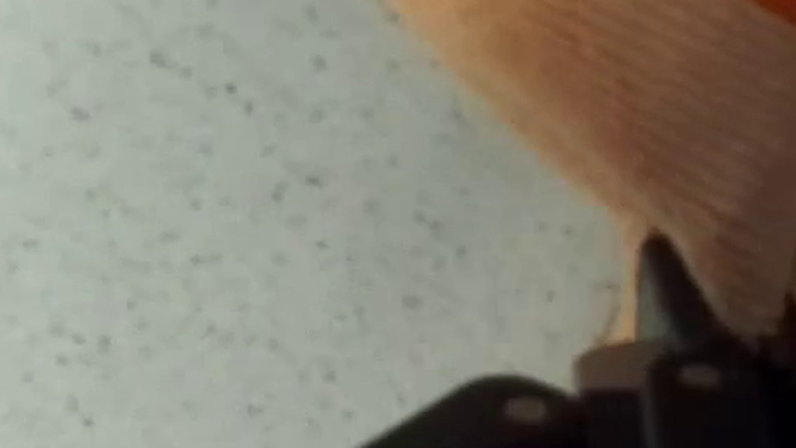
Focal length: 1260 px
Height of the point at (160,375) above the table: 0 millimeters
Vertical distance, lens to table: 160 millimeters
